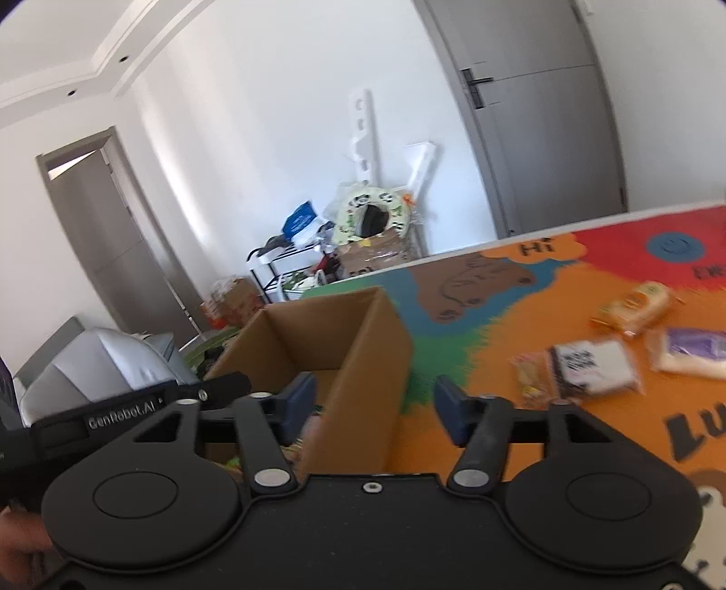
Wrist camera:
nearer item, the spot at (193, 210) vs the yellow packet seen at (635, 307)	yellow packet seen at (635, 307)
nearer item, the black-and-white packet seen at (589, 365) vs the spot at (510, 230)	black-and-white packet seen at (589, 365)
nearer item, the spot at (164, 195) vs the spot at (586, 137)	spot at (586, 137)
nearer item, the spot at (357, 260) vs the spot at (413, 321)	spot at (413, 321)
